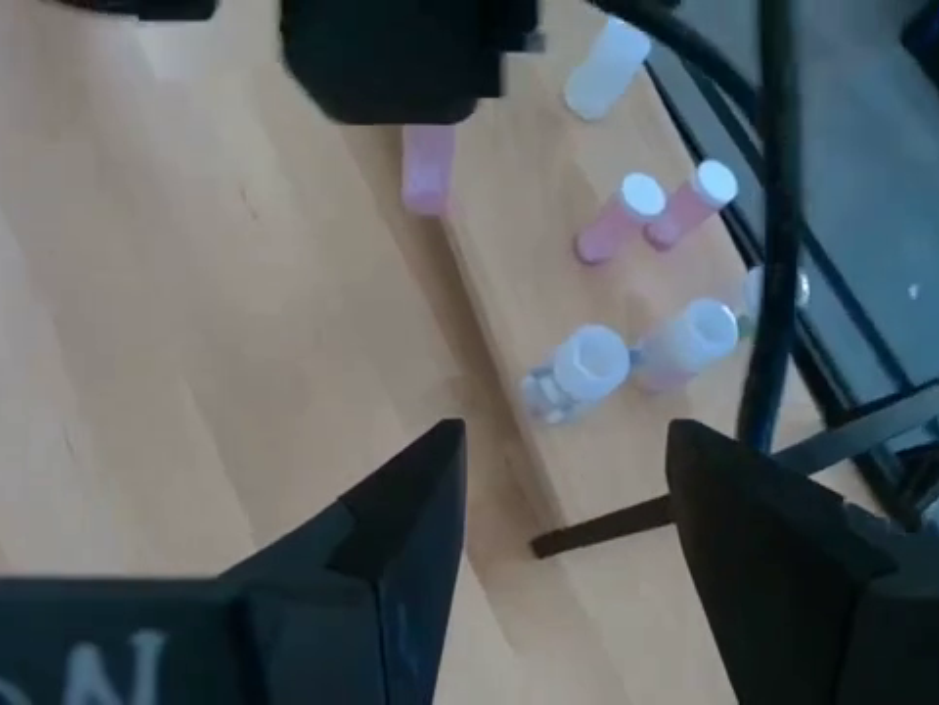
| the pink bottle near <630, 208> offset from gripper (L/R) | 0.058 m to the right. |
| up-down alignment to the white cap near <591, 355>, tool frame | 0.049 m down. |
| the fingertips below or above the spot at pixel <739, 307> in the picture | Below. |
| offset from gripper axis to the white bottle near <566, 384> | 0.020 m to the right / 0.063 m down. |
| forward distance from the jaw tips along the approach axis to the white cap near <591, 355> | 0.175 m. |
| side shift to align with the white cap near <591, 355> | 0.031 m to the right. |
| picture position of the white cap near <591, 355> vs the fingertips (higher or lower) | Higher. |
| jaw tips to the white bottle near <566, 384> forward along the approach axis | 0.175 m. |
